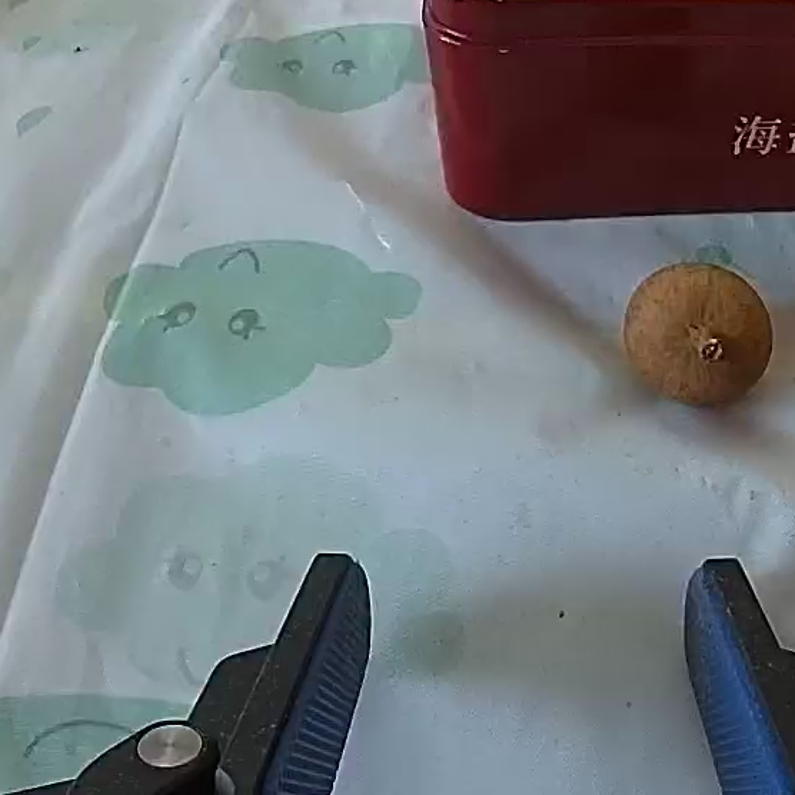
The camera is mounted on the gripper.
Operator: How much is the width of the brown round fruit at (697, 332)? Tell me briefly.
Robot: I'd estimate 2.5 centimetres.
